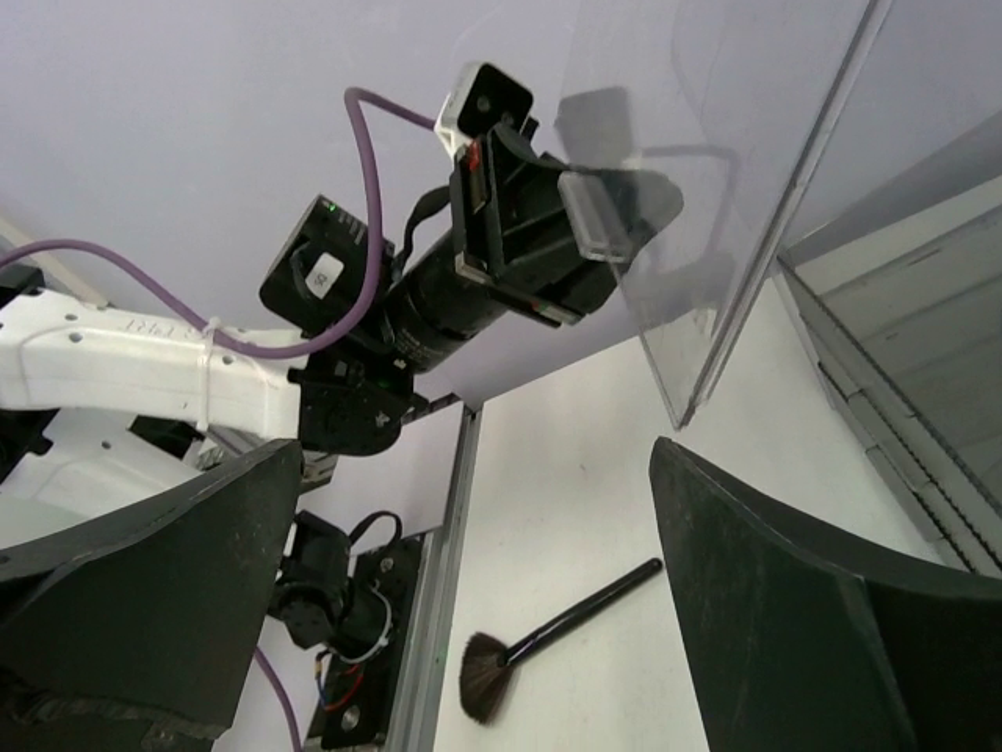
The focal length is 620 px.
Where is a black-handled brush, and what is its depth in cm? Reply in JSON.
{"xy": [489, 658], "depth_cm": 48.8}
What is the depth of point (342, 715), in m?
0.536
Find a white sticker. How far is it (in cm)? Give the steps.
Location: (329, 267)
Opposite edges: (312, 291), (334, 259)
Size in pixels = sqrt((334 - 312)^2 + (291 - 259)^2) = 39 px
Real size: about 2.2 cm
Distance from the camera = focal length * real size / size in pixels = 620 * 2.2 / 39 = 35.0 cm
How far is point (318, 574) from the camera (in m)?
0.504
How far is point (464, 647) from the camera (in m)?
0.520
